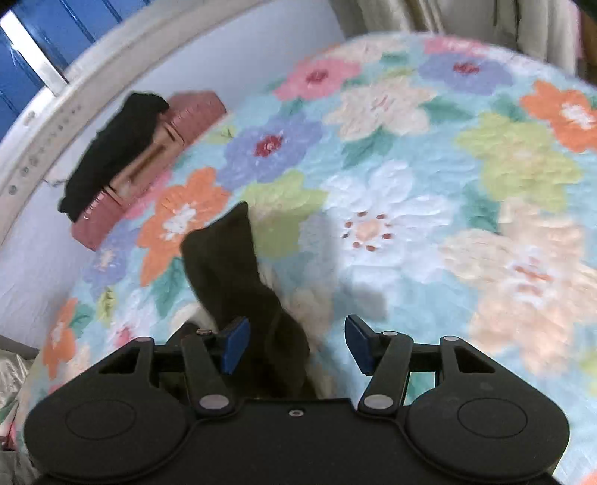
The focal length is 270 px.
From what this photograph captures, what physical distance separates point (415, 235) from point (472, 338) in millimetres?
97

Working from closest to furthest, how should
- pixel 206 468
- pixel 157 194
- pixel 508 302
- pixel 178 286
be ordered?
pixel 206 468
pixel 508 302
pixel 178 286
pixel 157 194

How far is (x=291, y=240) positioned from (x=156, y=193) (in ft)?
1.063

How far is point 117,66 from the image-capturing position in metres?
0.513

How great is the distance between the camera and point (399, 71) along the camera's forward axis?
0.359m

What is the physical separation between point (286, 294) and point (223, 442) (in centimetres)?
19.7

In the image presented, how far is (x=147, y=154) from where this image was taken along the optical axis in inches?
19.03

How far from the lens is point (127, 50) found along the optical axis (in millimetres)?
507

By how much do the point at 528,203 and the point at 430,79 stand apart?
0.259 metres

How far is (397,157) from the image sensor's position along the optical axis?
0.268m

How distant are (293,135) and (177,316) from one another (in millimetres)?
278

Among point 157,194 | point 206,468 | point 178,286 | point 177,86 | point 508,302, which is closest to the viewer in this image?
point 206,468

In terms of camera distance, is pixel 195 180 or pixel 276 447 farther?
pixel 195 180

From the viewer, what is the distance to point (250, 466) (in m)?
0.040

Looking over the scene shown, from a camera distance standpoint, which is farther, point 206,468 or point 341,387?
point 341,387

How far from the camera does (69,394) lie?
4.9 cm

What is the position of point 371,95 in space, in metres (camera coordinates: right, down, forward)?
(0.112, -0.242, 0.346)

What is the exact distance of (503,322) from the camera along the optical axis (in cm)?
15.4

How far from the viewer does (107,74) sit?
50.9cm

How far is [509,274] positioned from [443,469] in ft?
0.622

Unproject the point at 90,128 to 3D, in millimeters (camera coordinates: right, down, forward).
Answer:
(-560, -370, 555)

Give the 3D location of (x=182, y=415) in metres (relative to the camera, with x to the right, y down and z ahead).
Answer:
(-0.024, 0.033, 0.051)

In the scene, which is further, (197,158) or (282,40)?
(282,40)
